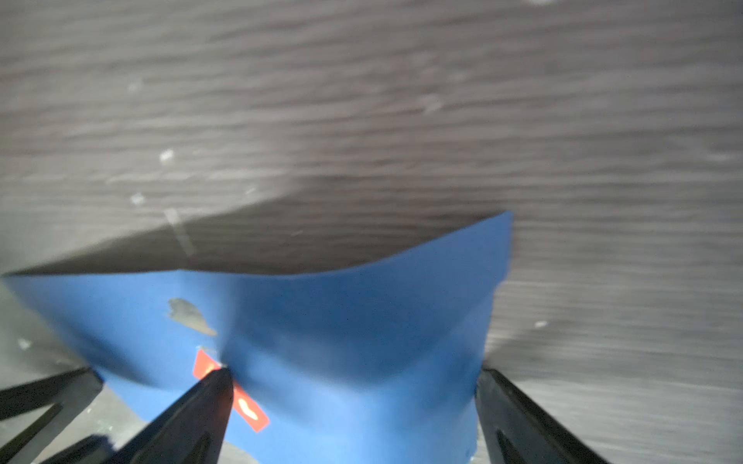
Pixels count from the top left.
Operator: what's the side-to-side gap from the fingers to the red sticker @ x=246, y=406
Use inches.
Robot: 2.1 inches to the left
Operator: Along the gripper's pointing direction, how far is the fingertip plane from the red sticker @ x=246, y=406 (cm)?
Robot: Approx. 0.9 centimetres
